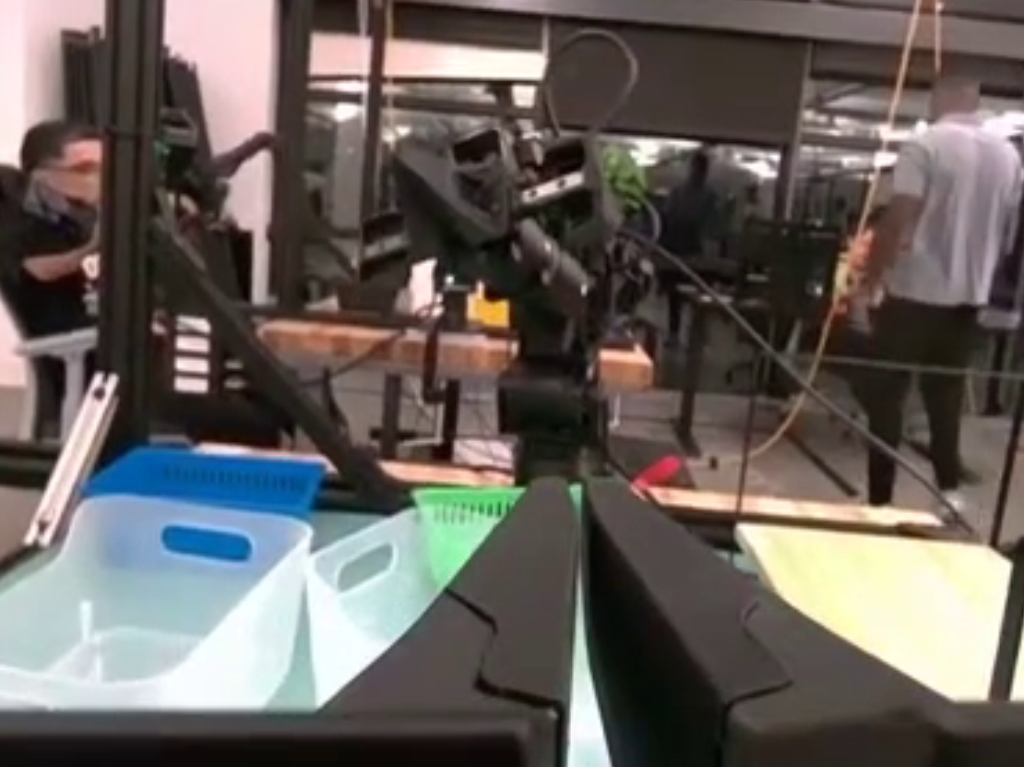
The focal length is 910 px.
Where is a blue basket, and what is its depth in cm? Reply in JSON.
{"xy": [228, 480], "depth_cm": 68.8}
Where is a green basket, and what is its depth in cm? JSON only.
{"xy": [463, 513], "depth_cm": 65.0}
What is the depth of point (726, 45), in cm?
337.1
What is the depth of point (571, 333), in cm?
68.9
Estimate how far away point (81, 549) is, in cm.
51.2
